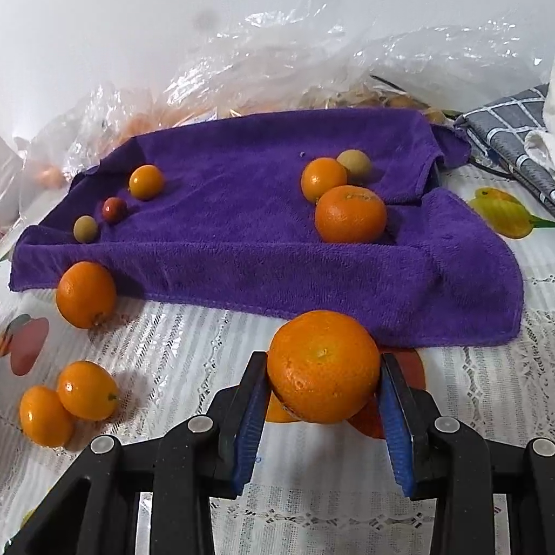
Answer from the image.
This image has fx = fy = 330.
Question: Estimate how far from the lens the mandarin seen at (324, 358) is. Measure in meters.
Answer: 0.101 meters.

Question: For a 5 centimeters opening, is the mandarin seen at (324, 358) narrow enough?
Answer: Yes.

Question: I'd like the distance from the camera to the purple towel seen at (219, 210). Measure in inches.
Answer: 9.6 inches.

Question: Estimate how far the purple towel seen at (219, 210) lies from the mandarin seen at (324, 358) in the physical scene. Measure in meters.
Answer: 0.179 meters.

